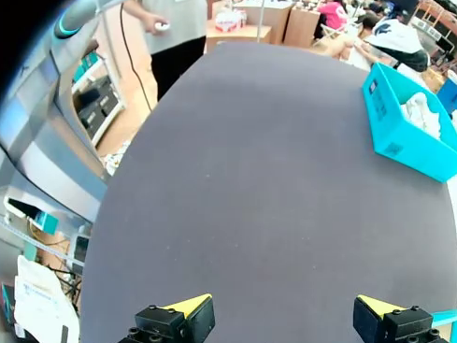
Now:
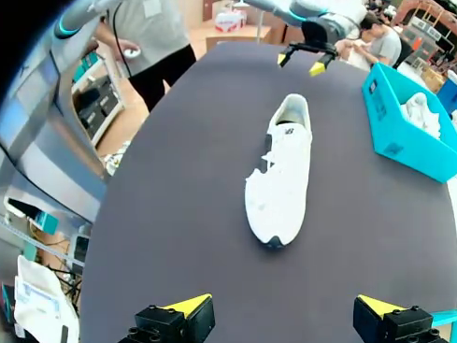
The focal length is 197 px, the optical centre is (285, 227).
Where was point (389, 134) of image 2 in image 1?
[389, 133]
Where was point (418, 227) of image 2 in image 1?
[417, 227]
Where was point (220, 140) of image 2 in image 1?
[219, 141]
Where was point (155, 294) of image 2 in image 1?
[155, 295]
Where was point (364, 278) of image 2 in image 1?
[364, 278]
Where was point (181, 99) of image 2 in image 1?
[181, 100]
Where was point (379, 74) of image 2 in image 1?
[379, 74]
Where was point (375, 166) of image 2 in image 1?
[374, 166]
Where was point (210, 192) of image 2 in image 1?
[210, 192]
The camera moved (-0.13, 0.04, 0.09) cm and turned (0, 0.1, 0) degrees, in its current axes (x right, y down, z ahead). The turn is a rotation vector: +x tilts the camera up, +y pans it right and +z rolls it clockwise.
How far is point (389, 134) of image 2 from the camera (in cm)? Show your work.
Same point in image 1: (389, 133)
Lens distortion: too large to triangulate
Depth ≈ 40.1 cm
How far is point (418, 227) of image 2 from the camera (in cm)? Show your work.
Same point in image 1: (417, 227)
Lens distortion: too large to triangulate
Depth ≈ 41.9 cm
